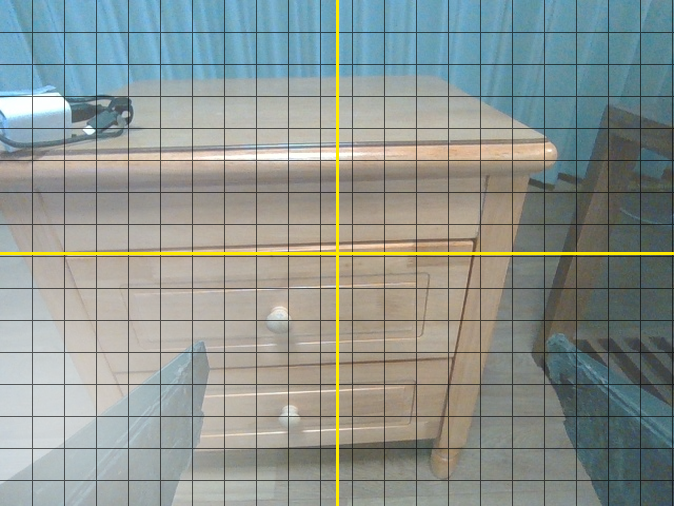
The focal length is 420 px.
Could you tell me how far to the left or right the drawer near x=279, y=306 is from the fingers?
Should be 6.6 cm to the left.
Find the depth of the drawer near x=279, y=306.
I'd say 41.1 cm.
